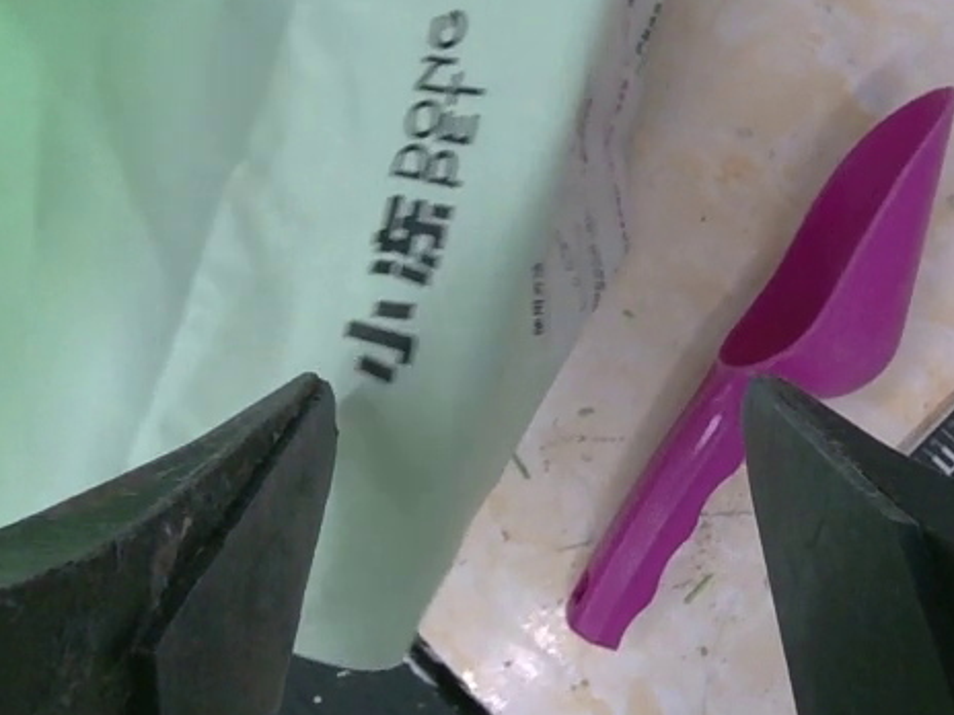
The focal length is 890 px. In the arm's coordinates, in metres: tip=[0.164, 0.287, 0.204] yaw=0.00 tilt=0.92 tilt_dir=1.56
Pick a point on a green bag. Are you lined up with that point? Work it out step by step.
Green bag: at (262, 171)
Spot straight below the gripper: (545, 381)
Gap right in the image ≈ -0.052 m
Gap up in the image ≈ 0.038 m
Image right, in the arm's axes = (cos(yaw), sin(yaw)) = (cos(0.00), sin(0.00)) = (1.000, 0.000)
Image up, in the arm's axes = (-sin(yaw), cos(yaw)) = (0.000, 1.000)
Move = gap right * image right + gap up * image up = -0.052 * (1.000, 0.000) + 0.038 * (0.000, 1.000) = (-0.052, 0.038) m
Goal = tip + move = (0.164, 0.287) + (-0.052, 0.038) = (0.112, 0.325) m
Distance to move = sqrt((-0.052)^2 + 0.038^2) = 0.064 m
Lined up (within 0.02 m)? 0.064 >= 0.02, so no
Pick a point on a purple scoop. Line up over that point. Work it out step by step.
Purple scoop: at (819, 329)
Spot straight below the gripper: (545, 381)
Gap right in the image ≈ 0.086 m
Gap up in the image ≈ 0.009 m
Image right, in the arm's axes = (cos(yaw), sin(yaw)) = (cos(0.00), sin(0.00)) = (1.000, 0.000)
Image up, in the arm's axes = (-sin(yaw), cos(yaw)) = (0.000, 1.000)
Move = gap right * image right + gap up * image up = 0.086 * (1.000, 0.000) + 0.009 * (0.000, 1.000) = (0.086, 0.009) m
Goal = tip + move = (0.164, 0.287) + (0.086, 0.009) = (0.250, 0.296) m
Distance to move = sqrt(0.086^2 + 0.009^2) = 0.086 m
Lined up to begin with (within 0.02 m)? 0.086 >= 0.02, so no
